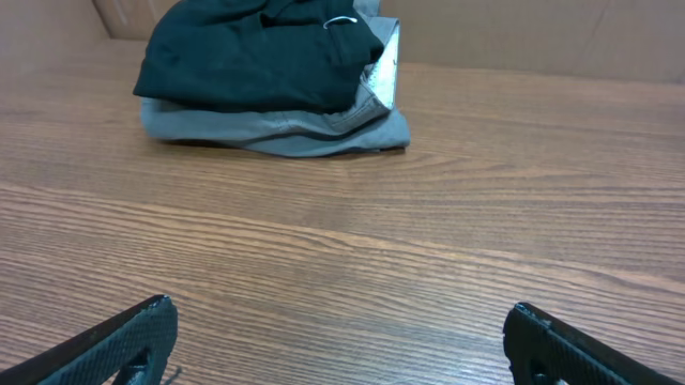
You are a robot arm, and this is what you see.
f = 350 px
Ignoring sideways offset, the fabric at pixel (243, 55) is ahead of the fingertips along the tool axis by 27.7 cm.
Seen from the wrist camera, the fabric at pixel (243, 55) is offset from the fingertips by 9.4 cm left.
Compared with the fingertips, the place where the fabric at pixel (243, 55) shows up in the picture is higher.
